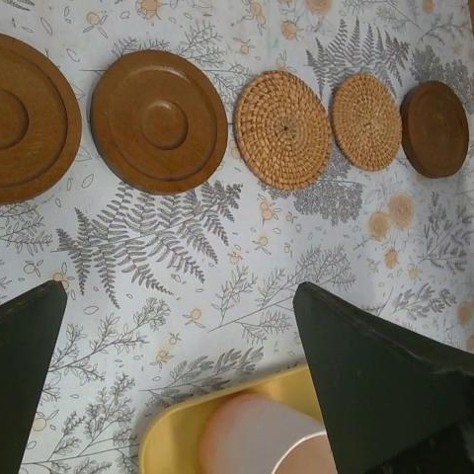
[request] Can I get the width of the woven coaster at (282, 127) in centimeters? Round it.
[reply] From the image, the width of the woven coaster at (282, 127) is estimated at 10 centimetres.
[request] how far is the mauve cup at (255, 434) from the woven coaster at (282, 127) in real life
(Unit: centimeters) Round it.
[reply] The woven coaster at (282, 127) and the mauve cup at (255, 434) sit about 25 centimetres from each other.
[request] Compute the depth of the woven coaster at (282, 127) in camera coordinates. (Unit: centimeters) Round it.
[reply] The estimated depth of the woven coaster at (282, 127) from the camera is 34 centimetres.
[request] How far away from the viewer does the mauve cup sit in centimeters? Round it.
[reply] The mauve cup lies at roughly 25 centimetres from the camera.
